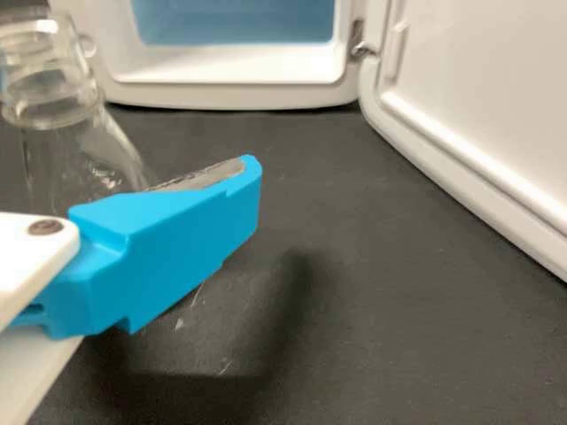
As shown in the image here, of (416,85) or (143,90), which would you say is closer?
(416,85)

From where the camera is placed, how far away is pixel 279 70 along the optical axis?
1.168ft

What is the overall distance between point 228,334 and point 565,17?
182mm

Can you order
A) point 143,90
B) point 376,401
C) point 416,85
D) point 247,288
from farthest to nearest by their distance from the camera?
point 143,90 > point 416,85 > point 247,288 > point 376,401

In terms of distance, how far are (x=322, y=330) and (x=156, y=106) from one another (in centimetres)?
27.5

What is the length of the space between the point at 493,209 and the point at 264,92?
0.729ft

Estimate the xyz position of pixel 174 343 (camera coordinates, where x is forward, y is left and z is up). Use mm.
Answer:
(161, 46, -55)

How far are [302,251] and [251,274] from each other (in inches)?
1.19

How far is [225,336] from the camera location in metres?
0.16

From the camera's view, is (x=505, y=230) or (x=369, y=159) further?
(x=369, y=159)

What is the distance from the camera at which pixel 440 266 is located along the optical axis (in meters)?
0.19

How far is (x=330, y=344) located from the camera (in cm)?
15.8

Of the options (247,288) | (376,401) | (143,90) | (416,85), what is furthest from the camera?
(143,90)

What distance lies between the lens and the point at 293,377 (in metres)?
0.15

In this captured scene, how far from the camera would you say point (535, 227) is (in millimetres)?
179

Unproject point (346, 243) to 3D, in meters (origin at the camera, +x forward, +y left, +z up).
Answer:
(0.205, -0.033, -0.017)

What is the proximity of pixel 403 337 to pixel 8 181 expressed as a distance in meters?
0.25

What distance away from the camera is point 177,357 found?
0.16 m

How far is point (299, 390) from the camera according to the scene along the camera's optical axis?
14.3 centimetres

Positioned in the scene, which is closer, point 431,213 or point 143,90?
point 431,213

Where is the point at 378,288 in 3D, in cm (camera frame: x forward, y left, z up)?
(18.1, -4.4, -3.6)

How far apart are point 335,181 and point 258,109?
0.13 meters

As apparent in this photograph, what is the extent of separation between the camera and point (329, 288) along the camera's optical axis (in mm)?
182
